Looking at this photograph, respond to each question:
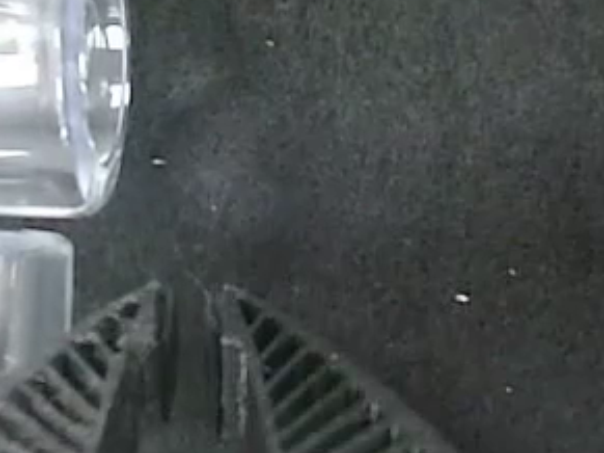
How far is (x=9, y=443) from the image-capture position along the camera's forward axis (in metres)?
0.101

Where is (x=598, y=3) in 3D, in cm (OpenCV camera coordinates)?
(4.5, -3.4, 14.6)

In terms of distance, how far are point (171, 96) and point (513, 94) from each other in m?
0.053

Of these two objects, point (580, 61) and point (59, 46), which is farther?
point (580, 61)

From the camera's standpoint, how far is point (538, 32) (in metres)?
0.146

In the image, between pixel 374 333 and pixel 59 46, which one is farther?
pixel 374 333

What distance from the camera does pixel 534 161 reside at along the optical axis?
147 mm

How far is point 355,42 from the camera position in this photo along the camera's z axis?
146 mm

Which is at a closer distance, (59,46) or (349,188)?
(59,46)

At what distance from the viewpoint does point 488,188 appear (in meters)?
0.147

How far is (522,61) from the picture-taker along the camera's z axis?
14.6 cm

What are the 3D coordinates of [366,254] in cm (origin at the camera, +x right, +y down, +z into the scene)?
(1.0, 0.4, 14.8)

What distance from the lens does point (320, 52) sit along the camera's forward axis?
14.6cm

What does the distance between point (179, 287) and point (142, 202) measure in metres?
0.015

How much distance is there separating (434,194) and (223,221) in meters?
0.033

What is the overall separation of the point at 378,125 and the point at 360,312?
0.029 meters

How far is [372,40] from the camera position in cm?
14.6

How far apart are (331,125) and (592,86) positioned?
0.132 feet

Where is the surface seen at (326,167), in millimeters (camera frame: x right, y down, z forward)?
(4, -9, 147)

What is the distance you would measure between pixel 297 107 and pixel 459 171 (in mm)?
27

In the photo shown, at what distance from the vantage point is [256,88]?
0.147 metres
